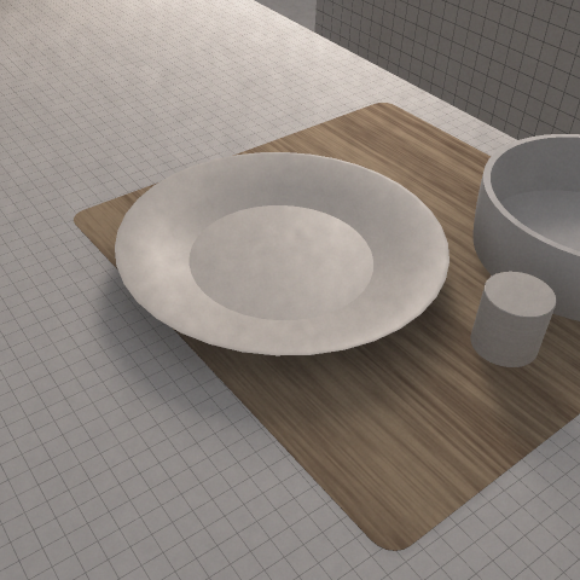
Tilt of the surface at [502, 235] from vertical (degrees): 1 degree
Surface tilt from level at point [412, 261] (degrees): 23 degrees
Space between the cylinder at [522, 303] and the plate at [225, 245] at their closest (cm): 2.3 centimetres
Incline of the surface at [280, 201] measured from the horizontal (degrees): 17 degrees
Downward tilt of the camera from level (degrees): 41 degrees
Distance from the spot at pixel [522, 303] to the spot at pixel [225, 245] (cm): 18.9 centimetres
